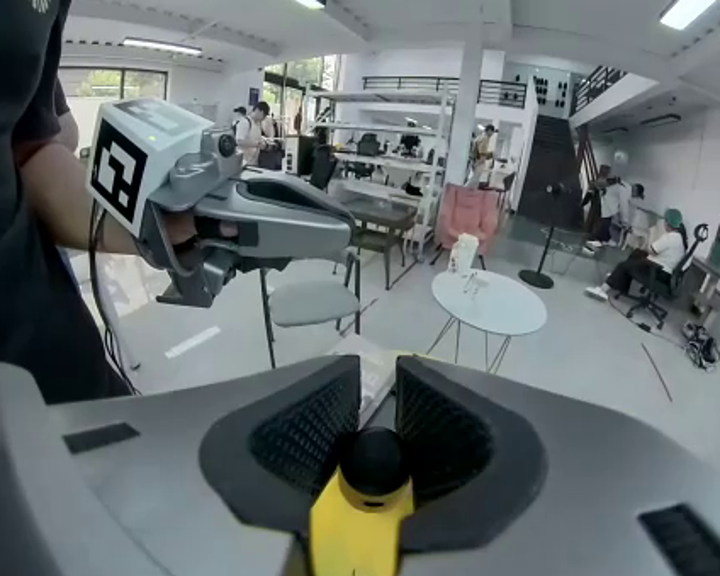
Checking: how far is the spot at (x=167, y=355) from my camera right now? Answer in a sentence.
The distance between the camera and the spot at (x=167, y=355) comes out to 1.55 m.
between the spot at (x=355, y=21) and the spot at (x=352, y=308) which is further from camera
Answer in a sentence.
Out of the spot at (x=355, y=21) and the spot at (x=352, y=308), the one further from the camera is the spot at (x=355, y=21).
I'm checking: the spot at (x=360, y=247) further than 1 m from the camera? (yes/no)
yes
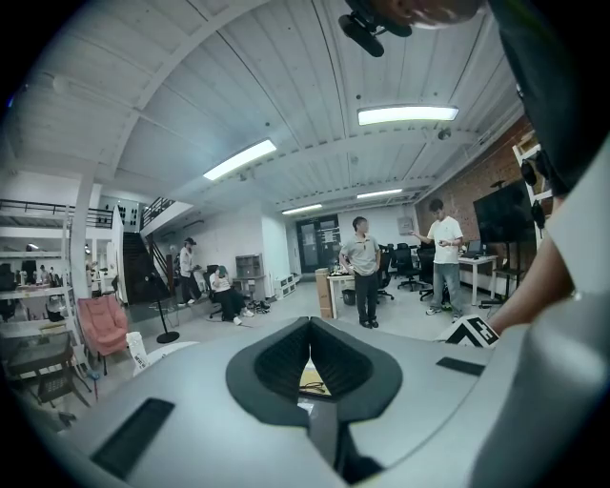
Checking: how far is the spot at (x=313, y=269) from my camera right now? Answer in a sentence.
The distance between the camera and the spot at (x=313, y=269) comes out to 5.20 m.
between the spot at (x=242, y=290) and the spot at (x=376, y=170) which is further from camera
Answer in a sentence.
Out of the spot at (x=242, y=290) and the spot at (x=376, y=170), the one further from the camera is the spot at (x=242, y=290).
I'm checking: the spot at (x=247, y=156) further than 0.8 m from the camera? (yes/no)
yes
